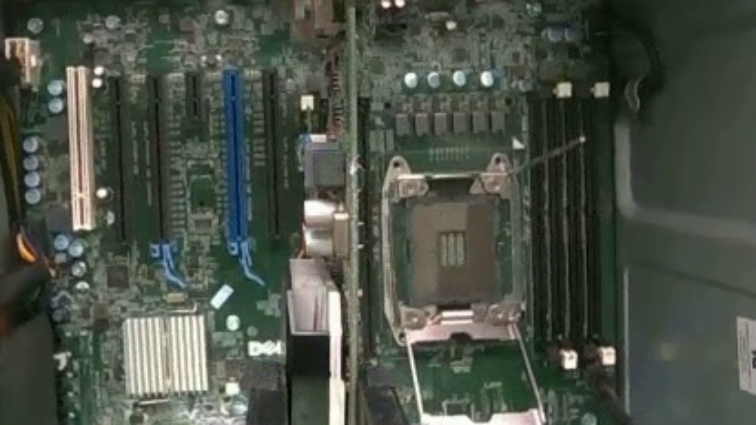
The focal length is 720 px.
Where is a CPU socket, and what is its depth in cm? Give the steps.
Position in the image: (450, 234)
Endpoints: (450, 173), (455, 332)
Size in pixels = sqrt((455 - 450)^2 + (332 - 173)^2) = 159 px
Real size ≈ 8.5 cm
Distance = focal length * real size / size in pixels = 720 * 8.5 / 159 = 38.5 cm
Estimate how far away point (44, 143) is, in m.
0.383
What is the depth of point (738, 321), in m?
0.294
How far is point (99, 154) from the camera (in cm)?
38.4
